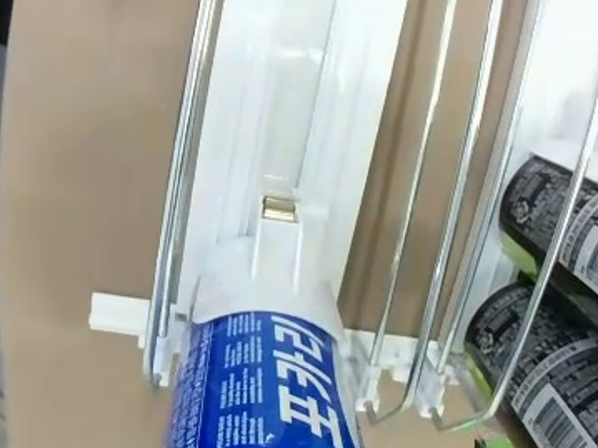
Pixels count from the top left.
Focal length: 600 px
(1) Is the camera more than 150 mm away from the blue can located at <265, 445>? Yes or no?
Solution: No
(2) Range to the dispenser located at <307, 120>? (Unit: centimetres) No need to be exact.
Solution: Roughly 23 cm
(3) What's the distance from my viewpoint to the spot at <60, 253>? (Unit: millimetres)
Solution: Roughly 238 mm
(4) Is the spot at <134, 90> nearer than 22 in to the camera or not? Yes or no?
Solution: Yes
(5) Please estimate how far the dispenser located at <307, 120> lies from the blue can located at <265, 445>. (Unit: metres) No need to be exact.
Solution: Roughly 0.14 m
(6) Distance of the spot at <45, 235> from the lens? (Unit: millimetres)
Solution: Roughly 236 mm
